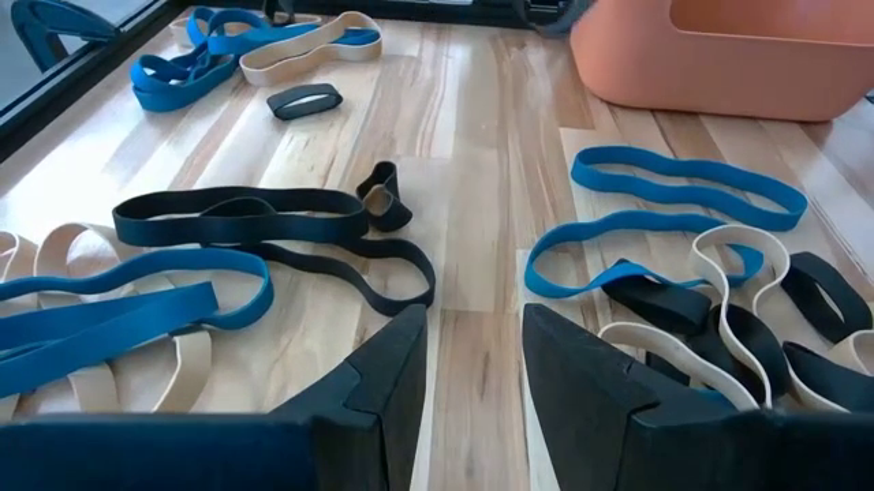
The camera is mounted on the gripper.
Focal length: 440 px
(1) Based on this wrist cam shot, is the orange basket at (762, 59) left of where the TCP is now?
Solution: No.
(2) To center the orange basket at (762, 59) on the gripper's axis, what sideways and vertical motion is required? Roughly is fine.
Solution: Right: 24 cm and up: 8 cm.
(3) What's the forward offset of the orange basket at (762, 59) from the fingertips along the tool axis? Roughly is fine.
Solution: About 28 cm.
